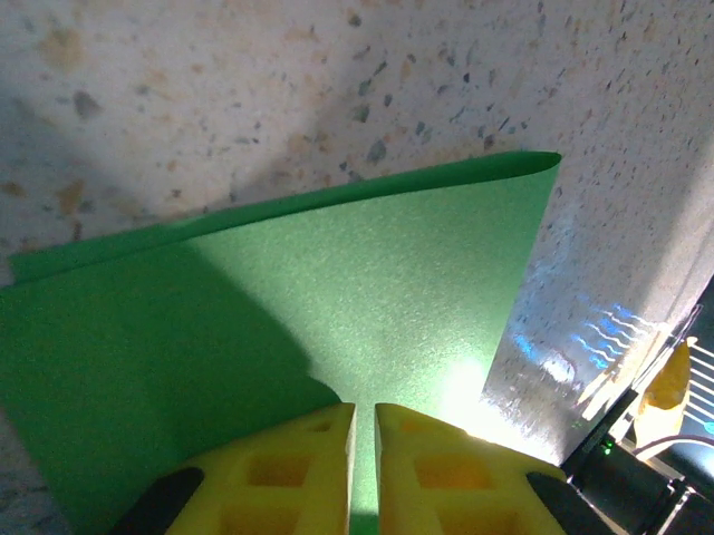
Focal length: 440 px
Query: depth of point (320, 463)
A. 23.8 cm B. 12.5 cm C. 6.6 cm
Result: C
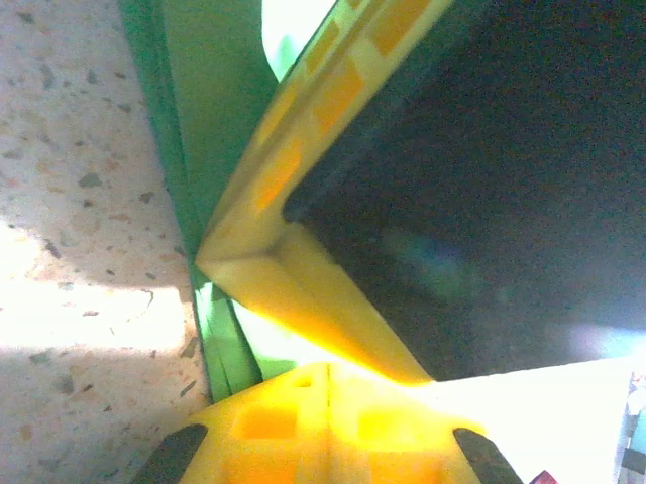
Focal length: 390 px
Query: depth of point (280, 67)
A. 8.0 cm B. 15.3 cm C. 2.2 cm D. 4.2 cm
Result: A
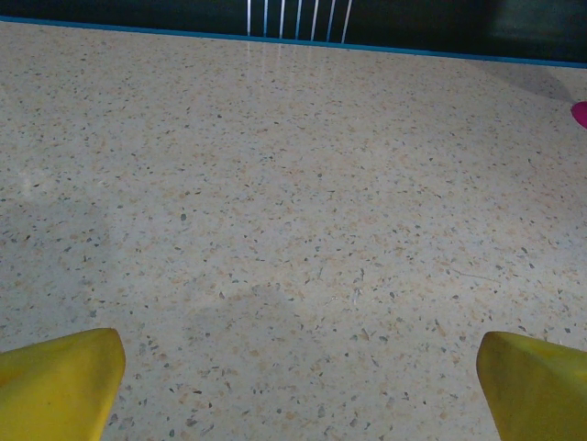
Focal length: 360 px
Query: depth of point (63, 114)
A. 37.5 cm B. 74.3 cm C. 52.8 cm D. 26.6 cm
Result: D
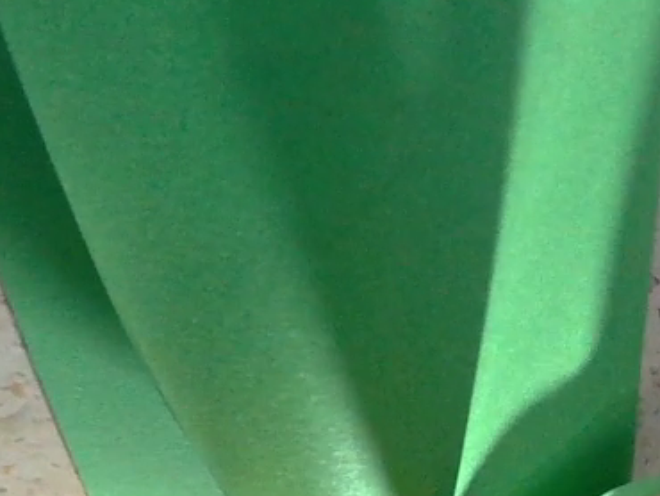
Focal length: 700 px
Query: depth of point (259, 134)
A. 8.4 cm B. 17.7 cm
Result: A
